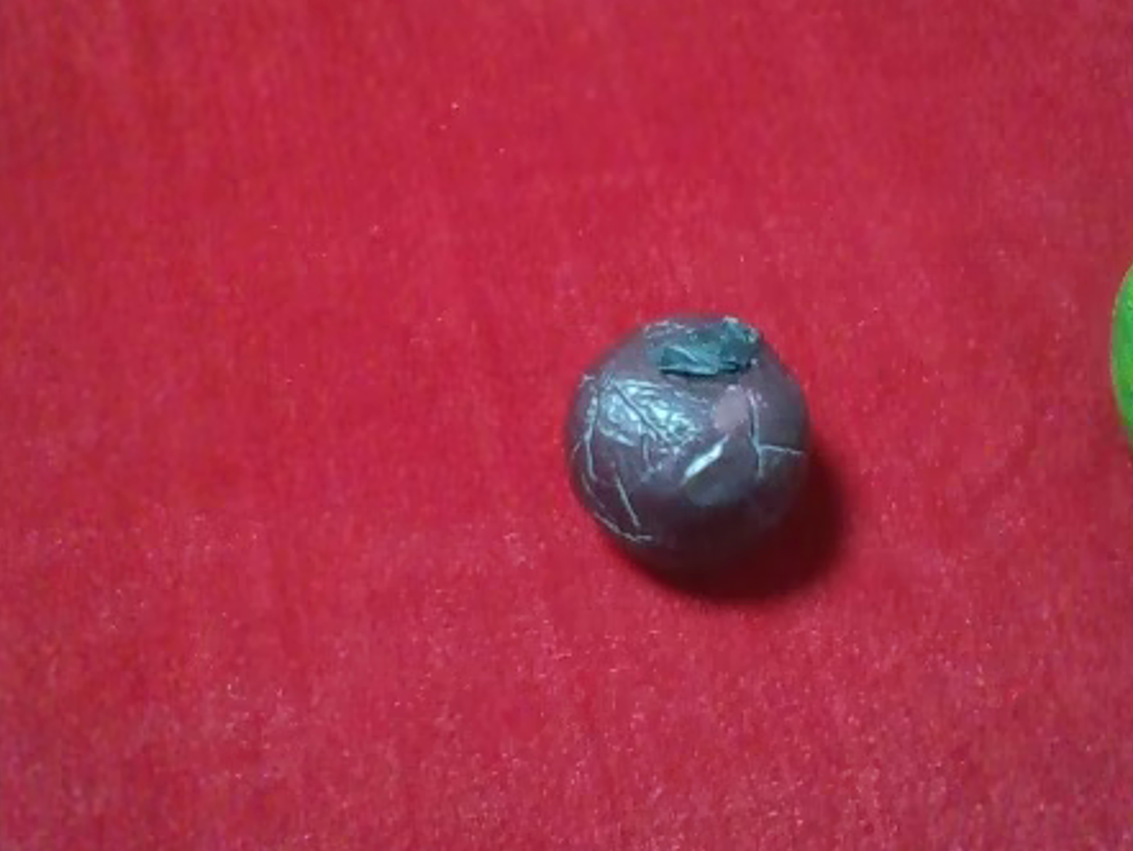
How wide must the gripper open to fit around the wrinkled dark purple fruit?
5.9 cm
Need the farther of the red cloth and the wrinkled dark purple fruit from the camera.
the red cloth
